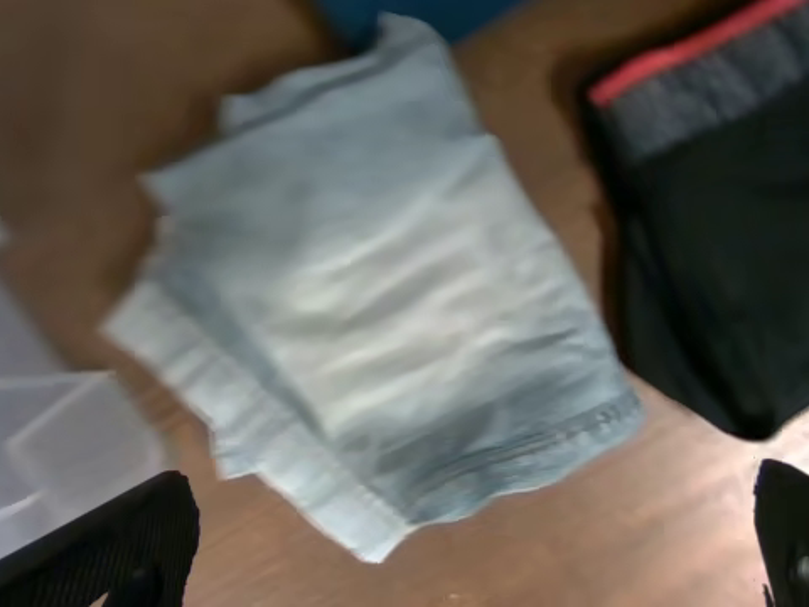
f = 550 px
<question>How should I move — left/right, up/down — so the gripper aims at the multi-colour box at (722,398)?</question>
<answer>can't see any multi-colour box</answer>
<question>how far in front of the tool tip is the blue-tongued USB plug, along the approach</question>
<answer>not found</answer>
